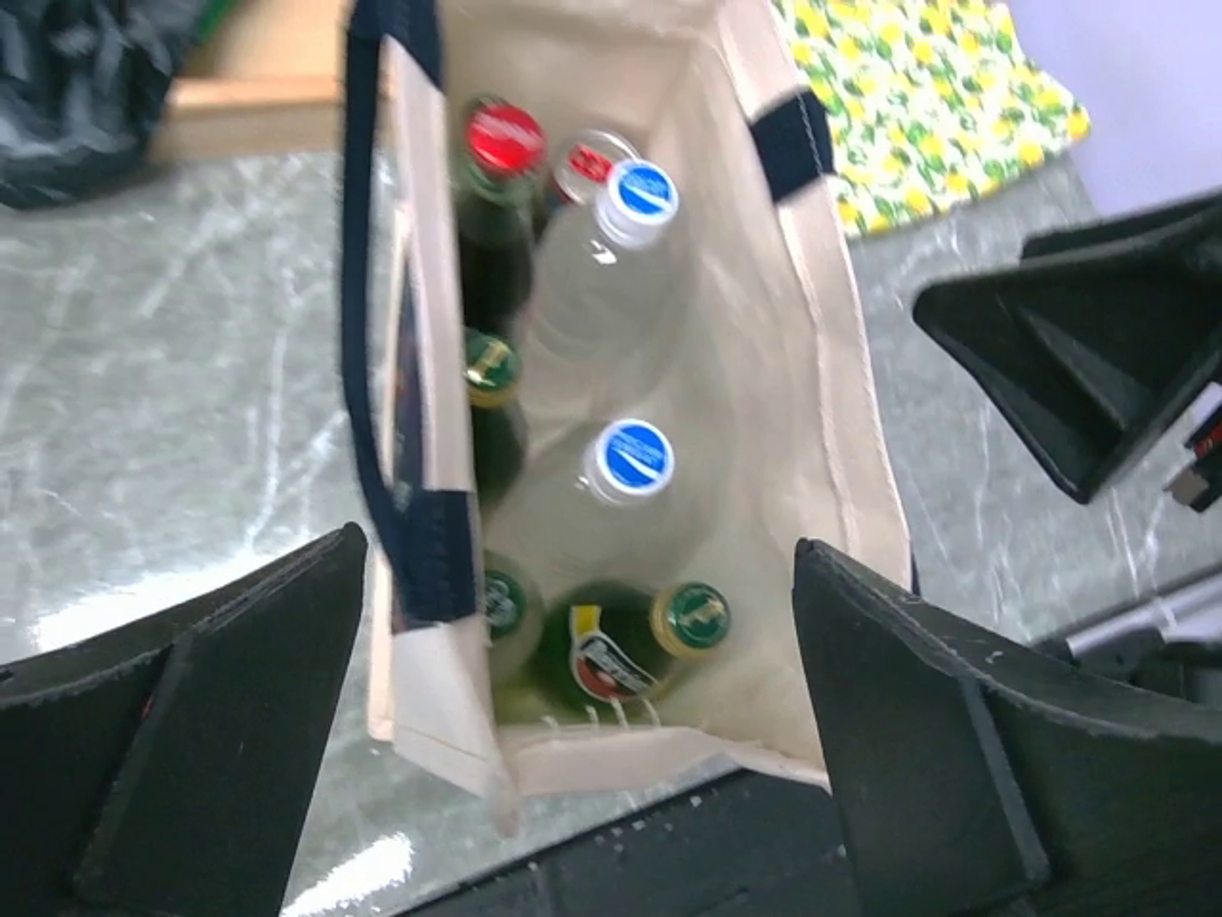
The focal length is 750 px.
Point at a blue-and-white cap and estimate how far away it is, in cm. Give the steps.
Location: (638, 199)
Opposite edges: (618, 243), (656, 166)
Size in the image = √((656 - 618)² + (243 - 166)²) = 86 px
Physical size ≈ 3.5 cm
Depth = focal length · physical size / size in the image = 750 · 3.5 / 86 = 30.5 cm
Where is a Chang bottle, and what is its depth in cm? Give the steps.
Location: (617, 640)
Opposite edges: (631, 585), (631, 703)
Size in the image = 703 - 585 = 118 px
Physical size ≈ 5.3 cm
Depth = focal length · physical size / size in the image = 750 · 5.3 / 118 = 33.7 cm
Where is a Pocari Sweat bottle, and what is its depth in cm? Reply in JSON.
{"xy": [604, 272], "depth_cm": 34.0}
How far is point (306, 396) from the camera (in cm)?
45.9
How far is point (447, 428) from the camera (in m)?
0.23
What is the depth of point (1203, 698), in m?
0.41
